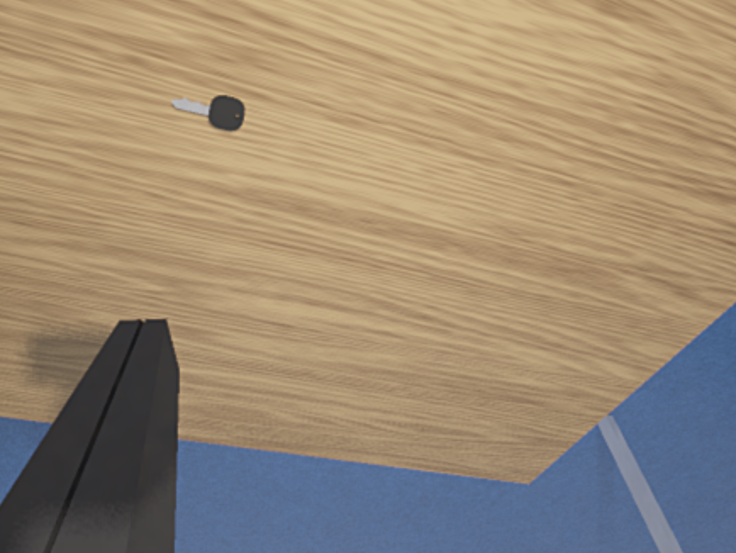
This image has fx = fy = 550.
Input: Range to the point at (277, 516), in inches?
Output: It's 99.3 in away.
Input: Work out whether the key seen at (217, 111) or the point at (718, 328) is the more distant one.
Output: the point at (718, 328)
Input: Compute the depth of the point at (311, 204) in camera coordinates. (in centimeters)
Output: 42.2 cm or so.
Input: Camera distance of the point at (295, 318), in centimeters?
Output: About 50.9 cm.
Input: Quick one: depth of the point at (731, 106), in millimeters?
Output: The camera is 408 mm from the point at (731, 106).
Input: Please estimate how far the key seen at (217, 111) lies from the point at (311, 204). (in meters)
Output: It comes to 0.103 m.
